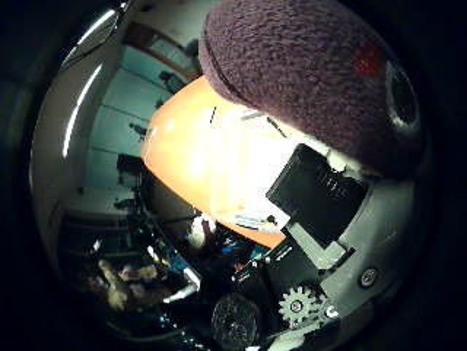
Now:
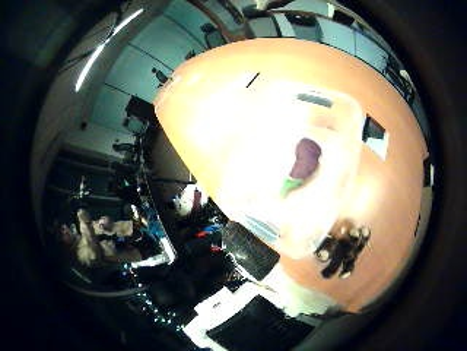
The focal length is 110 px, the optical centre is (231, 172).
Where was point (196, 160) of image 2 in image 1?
[192, 192]
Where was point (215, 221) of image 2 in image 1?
[229, 242]
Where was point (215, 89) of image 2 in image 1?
[188, 131]
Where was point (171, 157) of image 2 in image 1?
[171, 200]
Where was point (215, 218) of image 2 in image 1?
[228, 239]
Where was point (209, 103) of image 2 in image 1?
[188, 144]
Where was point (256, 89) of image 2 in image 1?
[219, 122]
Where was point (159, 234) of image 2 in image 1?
[181, 266]
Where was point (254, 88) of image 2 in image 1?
[216, 121]
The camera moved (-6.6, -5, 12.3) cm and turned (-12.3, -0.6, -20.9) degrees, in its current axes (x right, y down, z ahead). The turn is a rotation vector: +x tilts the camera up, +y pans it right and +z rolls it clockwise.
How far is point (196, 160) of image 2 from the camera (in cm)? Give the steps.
Same point in image 1: (192, 192)
Lens distortion: small
Corrected for the turn = (192, 192) rotated by (12.3, 0.6, 20.9) degrees = (193, 154)
Disparity in y = 154 - 160 = -6 px, too small to triangulate
Depth by eye ≈ 66.3 cm
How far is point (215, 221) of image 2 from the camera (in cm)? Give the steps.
Same point in image 1: (229, 242)
Lens distortion: too large to triangulate
Depth by eye ≈ 108.3 cm
